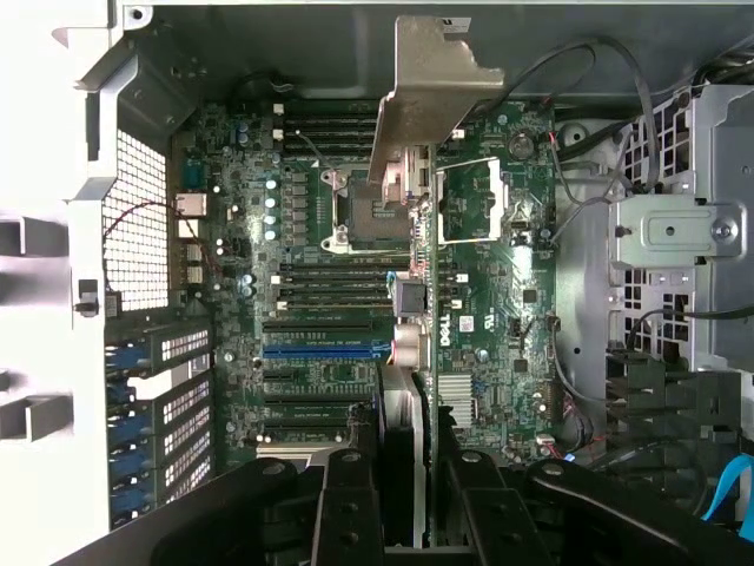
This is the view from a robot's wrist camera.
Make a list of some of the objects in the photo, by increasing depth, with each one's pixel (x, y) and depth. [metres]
- metal bracket: [438, 81], 0.102 m
- blue expansion slot: [124, 500], 0.263 m
- blue expansion slot: [121, 432], 0.264 m
- blue expansion slot: [133, 462], 0.267 m
- blue expansion slot: [119, 393], 0.267 m
- blue expansion slot: [136, 356], 0.272 m
- black cable: [623, 454], 0.288 m
- blue plastic strap: [733, 471], 0.293 m
- black cable: [745, 311], 0.305 m
- metal bracket: [666, 230], 0.308 m
- black memory slot: [279, 327], 0.381 m
- blue expansion slot: [276, 351], 0.381 m
- black memory slot: [270, 399], 0.383 m
- black memory slot: [348, 267], 0.383 m
- green computer motherboard: [304, 250], 0.383 m
- black cable: [594, 139], 0.397 m
- black cable: [620, 112], 0.399 m

